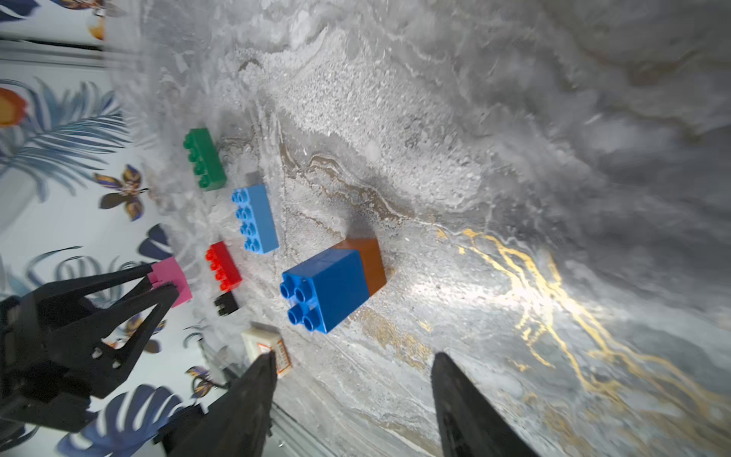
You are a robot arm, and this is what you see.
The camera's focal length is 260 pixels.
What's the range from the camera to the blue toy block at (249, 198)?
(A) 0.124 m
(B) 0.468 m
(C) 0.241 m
C
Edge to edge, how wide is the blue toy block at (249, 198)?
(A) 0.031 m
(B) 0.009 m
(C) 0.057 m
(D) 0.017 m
A
